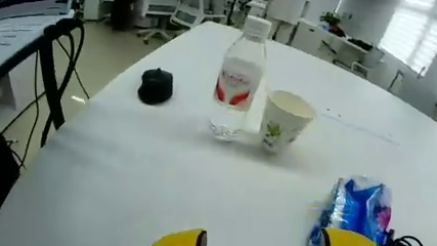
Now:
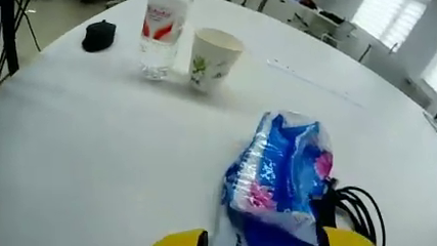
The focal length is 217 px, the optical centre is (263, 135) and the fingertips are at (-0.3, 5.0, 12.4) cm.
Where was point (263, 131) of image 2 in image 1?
[340, 197]
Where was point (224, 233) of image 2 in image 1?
out of view
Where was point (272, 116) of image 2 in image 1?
[345, 181]
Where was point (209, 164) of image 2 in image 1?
[289, 227]
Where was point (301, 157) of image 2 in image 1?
[371, 217]
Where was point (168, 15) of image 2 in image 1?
[246, 83]
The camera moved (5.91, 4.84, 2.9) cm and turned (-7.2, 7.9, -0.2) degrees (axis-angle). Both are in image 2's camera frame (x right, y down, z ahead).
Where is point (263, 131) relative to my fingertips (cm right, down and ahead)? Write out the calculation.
Match in image 1: (340, 197)
Lens distortion: too large to triangulate
Depth by eye ≈ 24.0 cm
Right of the camera = (x - centre x) × depth / focal length = (263 - 263) × 24.0 / 217 = 0.0 cm
Down from the camera = (y - centre y) × depth / focal length = (131 - 135) × 24.0 / 217 = -0.4 cm
Offset = (right, down, depth) - fingertips = (0.0, -0.4, 24.0) - (-0.3, 5.0, 12.4) = (0.3, -5.4, 11.6) cm
Between the fingers? no
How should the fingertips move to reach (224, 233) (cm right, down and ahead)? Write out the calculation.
Match in image 1: out of view, so can't triangulate
Depth by eye ≈ 16.8 cm
Right of the camera ≈ -3.3 cm
Down from the camera ≈ 8.2 cm
Offset = (right, down, depth) - fingertips = (-3.3, 8.2, 16.8) - (-0.3, 5.0, 12.4) = (-3.0, 3.2, 4.4) cm
Between the fingers? no
